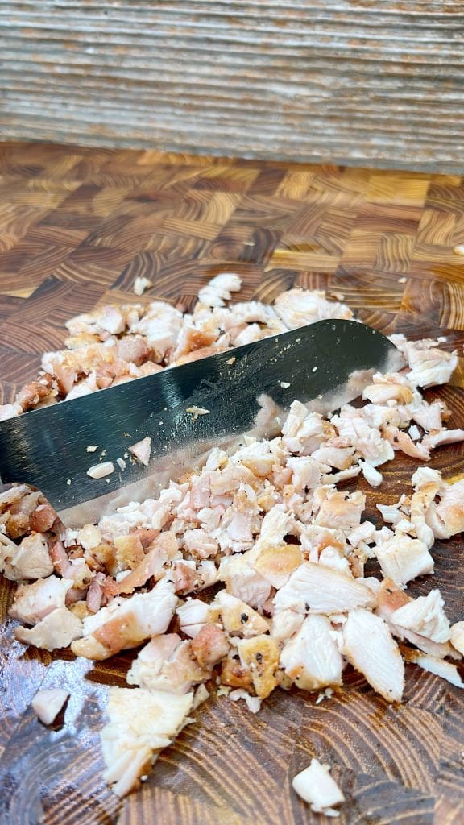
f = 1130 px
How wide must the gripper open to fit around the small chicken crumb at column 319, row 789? 0.010 meters
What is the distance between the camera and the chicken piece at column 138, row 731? 0.323 meters
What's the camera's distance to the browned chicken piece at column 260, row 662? 0.333 meters
